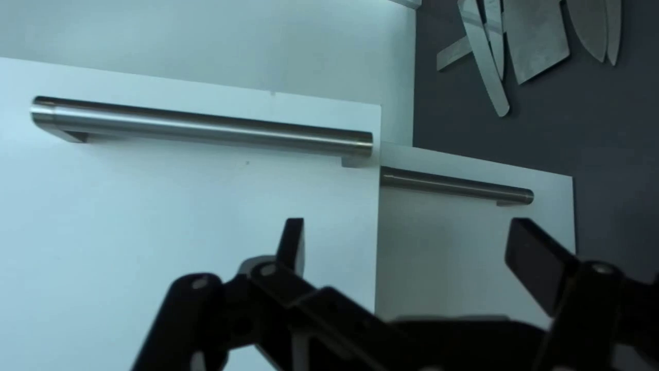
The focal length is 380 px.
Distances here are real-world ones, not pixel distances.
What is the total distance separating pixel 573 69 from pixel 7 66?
0.549 m

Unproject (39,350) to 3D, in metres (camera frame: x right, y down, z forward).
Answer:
(-0.171, 0.096, 0.222)

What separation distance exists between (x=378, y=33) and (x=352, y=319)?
74.1 centimetres

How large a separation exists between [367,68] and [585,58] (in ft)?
1.212

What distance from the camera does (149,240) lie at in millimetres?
251

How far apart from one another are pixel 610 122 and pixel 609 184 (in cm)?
6.8

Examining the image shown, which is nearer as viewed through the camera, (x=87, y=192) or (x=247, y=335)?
(x=247, y=335)

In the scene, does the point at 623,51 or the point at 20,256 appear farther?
the point at 623,51

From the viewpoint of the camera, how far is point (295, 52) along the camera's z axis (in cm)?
66.4

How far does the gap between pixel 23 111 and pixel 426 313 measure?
0.338 meters

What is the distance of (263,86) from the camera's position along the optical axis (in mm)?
635

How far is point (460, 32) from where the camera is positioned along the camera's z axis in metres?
0.649

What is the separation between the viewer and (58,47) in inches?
20.32

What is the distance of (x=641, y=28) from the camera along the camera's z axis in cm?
39.7

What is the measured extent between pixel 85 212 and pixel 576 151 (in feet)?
1.619

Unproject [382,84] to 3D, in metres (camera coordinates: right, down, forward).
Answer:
(0.098, -0.200, 0.736)

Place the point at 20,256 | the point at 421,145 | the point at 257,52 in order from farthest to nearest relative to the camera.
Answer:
the point at 421,145 > the point at 257,52 > the point at 20,256

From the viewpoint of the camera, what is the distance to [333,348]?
83mm

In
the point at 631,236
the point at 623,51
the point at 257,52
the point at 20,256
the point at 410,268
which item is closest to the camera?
the point at 20,256

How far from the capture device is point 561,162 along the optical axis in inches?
18.08

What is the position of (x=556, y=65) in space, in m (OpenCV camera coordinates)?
(0.285, -0.154, 0.480)

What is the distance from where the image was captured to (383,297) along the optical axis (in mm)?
322

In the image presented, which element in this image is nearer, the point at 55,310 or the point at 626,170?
the point at 55,310
